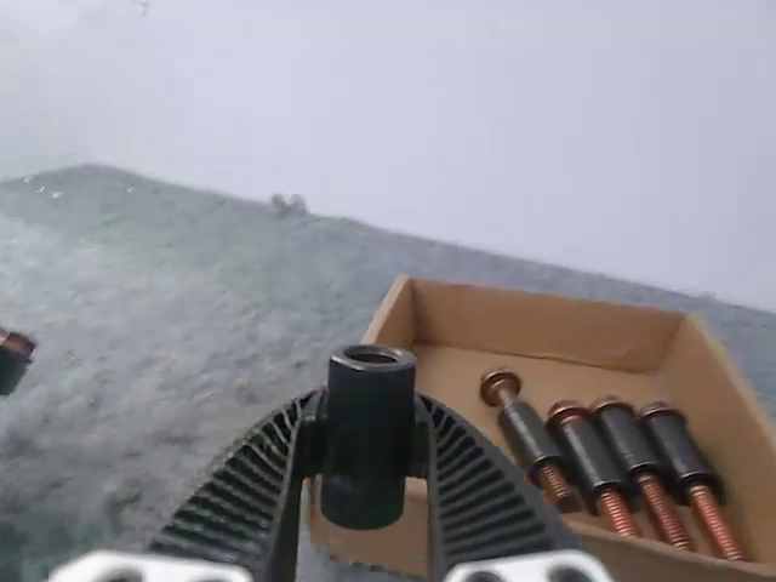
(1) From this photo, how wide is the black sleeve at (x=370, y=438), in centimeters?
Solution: 1.9 cm
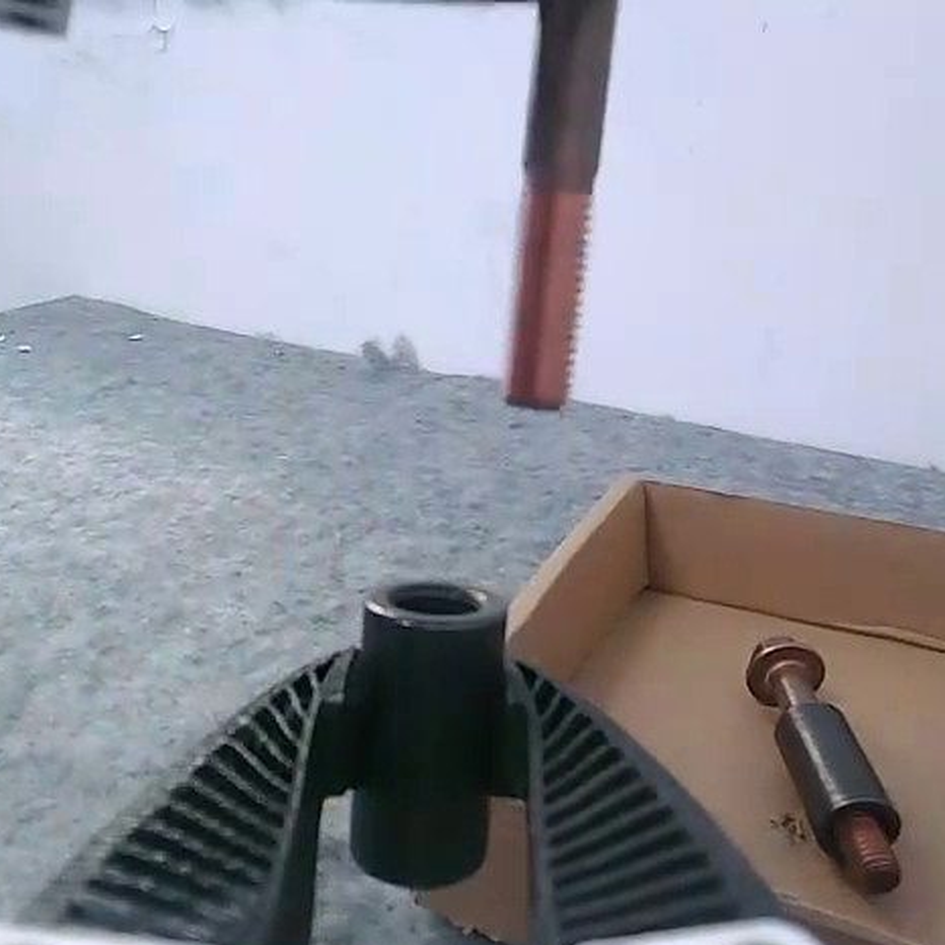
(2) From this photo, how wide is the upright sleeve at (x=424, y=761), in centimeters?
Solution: 1.9 cm
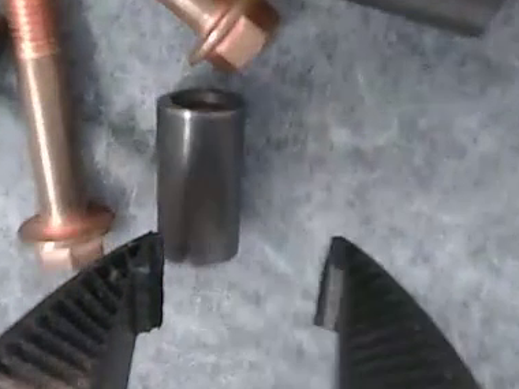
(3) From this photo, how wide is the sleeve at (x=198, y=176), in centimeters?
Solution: 1.7 cm
